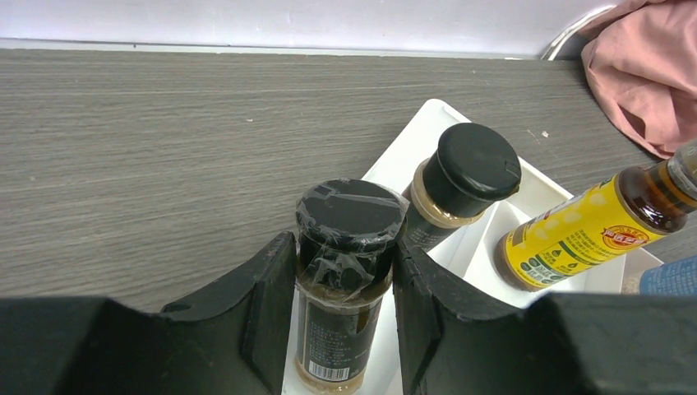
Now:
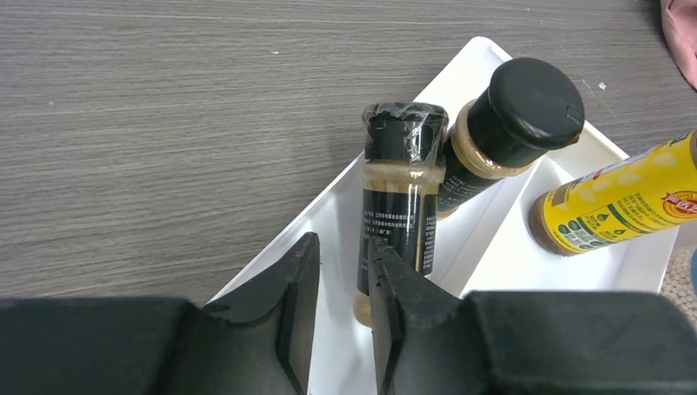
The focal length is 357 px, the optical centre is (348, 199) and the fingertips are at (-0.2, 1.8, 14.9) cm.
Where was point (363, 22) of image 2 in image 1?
[329, 89]
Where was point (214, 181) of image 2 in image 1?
[195, 244]
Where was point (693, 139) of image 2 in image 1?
[616, 181]
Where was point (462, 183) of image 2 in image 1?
[426, 234]
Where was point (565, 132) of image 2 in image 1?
[507, 184]
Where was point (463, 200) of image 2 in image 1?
[429, 248]
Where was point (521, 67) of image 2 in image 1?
[462, 131]
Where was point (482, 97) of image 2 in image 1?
[433, 159]
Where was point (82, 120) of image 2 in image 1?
[63, 193]
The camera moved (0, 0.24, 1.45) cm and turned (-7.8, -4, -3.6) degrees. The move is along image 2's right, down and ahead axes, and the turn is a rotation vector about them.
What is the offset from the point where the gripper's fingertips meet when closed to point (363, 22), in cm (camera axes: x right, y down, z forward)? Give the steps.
In image 1: (329, 89)
Lens distortion: small, but the point shifts too little to triangulate reliably
Depth by eye ≈ 27.1 cm
Right of the camera = (x - centre x) × depth / focal length = (363 - 348) × 27.1 / 357 = 1.1 cm
Down from the camera = (y - centre y) × depth / focal length = (22 - 199) × 27.1 / 357 = -13.4 cm
From the fingertips = (right, down, depth) - fingertips = (1.1, -13.4, 27.1) - (-0.2, 1.8, 14.9) = (1.3, -15.2, 12.2) cm
Between the fingers? no
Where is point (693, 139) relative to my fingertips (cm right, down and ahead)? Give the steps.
In image 1: (616, 181)
Lens distortion: small
Corrected for the turn = (616, 181) rotated by (7.8, 4, 3.6) degrees = (664, 148)
Parallax in x = 664 - 693 = -29 px
Pixels from centre = 664 - 348 = 316 px
Depth = (focal length × move right - pixels from centre × move ahead) / parallax = (357 × 0 - 316 × 1.45) / (-29) = (0 - 458.2) / (-29) = -458.2 / (-29) = 15.8 cm
Right of the camera ≈ 15.5 cm
Down from the camera ≈ -2.7 cm
From the fingertips = (right, down, depth) - fingertips = (15.5, -2.7, 15.8) - (-0.2, 1.8, 14.9) = (15.7, -4.5, 0.9) cm
Between the fingers? no
